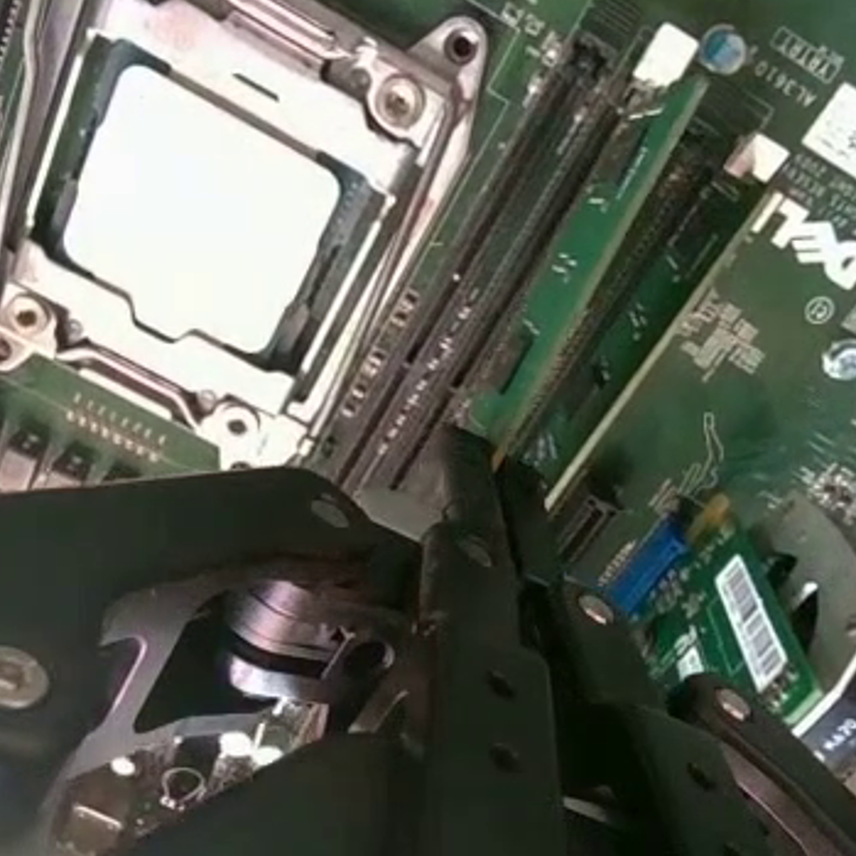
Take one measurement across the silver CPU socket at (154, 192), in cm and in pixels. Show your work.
Actual size ≈ 7.9 cm
Edge pixels: (2, 153), (413, 259)
Apparent size = √((413 - 2)² + (259 - 153)²) = 424 px
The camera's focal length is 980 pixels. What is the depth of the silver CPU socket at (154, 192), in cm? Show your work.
Distance from the camera = focal length × actual size / apparent size = 980 × 7.9 / 424 = 18.3 cm
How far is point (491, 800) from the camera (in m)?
0.080
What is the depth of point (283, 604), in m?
0.112
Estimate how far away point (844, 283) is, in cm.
18.1
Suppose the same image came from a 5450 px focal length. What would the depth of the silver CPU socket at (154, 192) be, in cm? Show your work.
Distance from the camera = focal length × actual size / apparent size = 5450 × 7.9 / 424 = 101.5 cm
